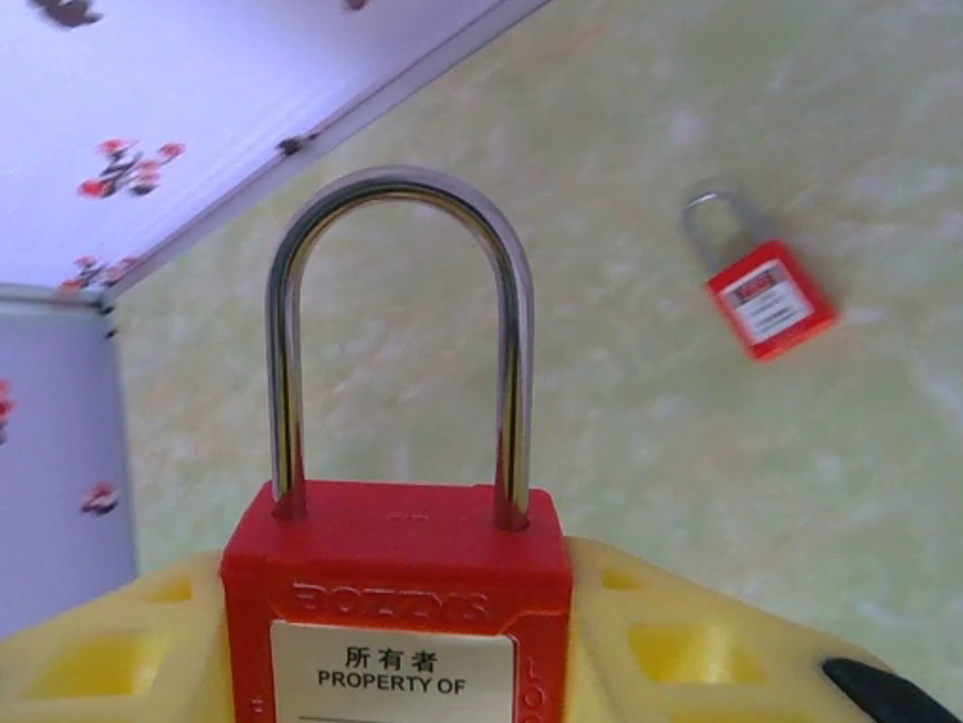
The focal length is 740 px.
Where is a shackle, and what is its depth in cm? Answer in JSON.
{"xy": [750, 231], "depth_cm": 36.7}
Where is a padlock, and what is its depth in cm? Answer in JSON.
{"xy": [763, 289], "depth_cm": 34.2}
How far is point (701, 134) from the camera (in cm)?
38.8
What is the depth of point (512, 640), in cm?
7.7
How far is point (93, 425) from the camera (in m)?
0.875
